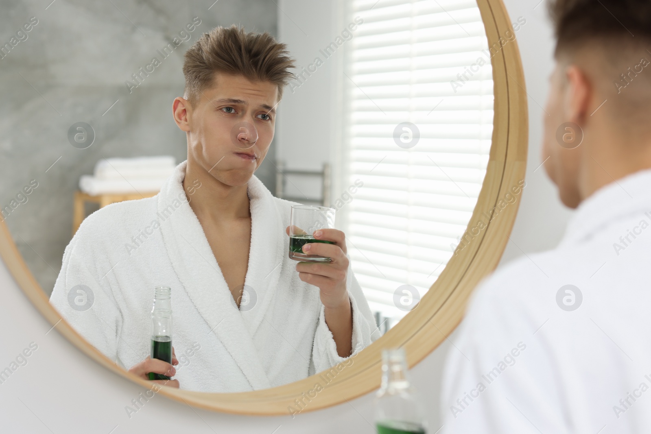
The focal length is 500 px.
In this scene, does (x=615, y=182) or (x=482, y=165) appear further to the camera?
(x=482, y=165)

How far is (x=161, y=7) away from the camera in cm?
124

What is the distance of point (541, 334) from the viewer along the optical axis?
0.89ft

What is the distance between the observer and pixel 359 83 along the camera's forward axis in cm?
139

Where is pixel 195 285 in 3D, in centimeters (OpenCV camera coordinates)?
(-18, 10, 70)

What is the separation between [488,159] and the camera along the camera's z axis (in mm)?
564

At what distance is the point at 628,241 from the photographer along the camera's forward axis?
0.96 feet

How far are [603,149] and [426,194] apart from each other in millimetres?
977

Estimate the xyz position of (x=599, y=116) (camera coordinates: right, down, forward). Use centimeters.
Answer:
(18, -7, 33)

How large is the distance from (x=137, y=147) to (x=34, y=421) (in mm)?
958

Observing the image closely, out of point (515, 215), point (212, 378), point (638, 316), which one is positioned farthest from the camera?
point (212, 378)

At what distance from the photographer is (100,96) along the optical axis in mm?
1208

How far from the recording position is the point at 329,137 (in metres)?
1.41

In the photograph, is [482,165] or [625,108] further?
[482,165]

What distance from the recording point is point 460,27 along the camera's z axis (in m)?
1.18

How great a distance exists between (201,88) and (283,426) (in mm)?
565

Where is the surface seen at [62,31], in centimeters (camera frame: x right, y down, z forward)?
(-61, -43, 116)

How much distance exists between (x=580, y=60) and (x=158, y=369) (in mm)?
501

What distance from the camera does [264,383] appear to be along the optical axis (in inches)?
28.1

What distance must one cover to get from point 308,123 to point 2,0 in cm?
74

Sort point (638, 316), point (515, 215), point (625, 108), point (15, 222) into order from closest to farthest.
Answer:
point (638, 316), point (625, 108), point (515, 215), point (15, 222)

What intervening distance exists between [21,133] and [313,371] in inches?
34.0

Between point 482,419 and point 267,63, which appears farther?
point 267,63
